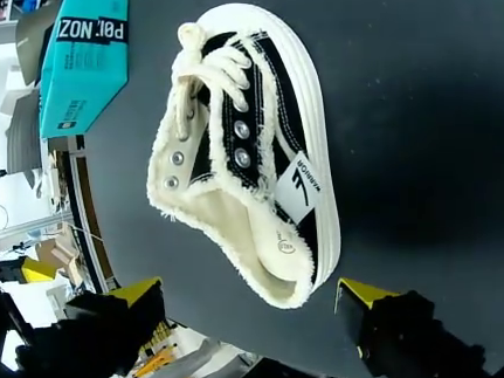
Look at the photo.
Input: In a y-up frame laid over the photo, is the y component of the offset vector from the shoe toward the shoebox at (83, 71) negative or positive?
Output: positive
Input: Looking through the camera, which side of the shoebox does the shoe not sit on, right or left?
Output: left
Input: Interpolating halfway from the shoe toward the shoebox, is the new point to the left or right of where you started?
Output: left
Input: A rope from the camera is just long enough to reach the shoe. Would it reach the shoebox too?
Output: no
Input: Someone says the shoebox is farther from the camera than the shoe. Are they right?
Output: yes
